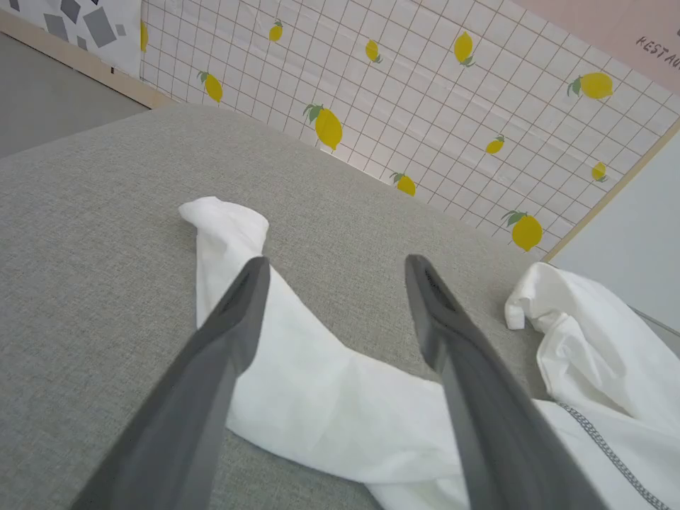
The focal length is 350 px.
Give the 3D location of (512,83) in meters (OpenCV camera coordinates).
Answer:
(0.374, -0.374, 0.737)

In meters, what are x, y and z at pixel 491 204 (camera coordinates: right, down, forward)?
(0.391, -0.132, 0.897)

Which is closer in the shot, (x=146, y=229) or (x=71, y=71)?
(x=146, y=229)

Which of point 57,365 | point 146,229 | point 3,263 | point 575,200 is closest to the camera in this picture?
point 57,365

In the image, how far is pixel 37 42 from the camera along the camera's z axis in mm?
956

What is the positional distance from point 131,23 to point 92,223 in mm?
965

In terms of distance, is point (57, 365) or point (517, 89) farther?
point (517, 89)

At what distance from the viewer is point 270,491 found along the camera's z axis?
14.8cm

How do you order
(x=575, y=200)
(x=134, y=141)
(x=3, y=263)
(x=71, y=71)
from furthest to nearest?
(x=71, y=71)
(x=575, y=200)
(x=134, y=141)
(x=3, y=263)

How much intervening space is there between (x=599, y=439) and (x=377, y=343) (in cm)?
14.8

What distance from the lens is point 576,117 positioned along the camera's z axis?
29.25 inches

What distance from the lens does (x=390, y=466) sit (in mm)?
160

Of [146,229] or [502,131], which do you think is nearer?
[146,229]

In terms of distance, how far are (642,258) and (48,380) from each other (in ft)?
4.56

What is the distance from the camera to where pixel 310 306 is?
0.22m

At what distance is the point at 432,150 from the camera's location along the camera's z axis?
0.86m

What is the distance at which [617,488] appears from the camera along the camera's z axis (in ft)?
0.65

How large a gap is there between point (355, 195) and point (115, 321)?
246 mm

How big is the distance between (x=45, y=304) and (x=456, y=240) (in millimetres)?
345

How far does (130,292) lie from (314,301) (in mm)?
108

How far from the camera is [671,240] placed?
3.281 ft

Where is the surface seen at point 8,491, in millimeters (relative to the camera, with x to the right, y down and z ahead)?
(-122, 88, 118)

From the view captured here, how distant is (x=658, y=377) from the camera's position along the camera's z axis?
24.9 cm
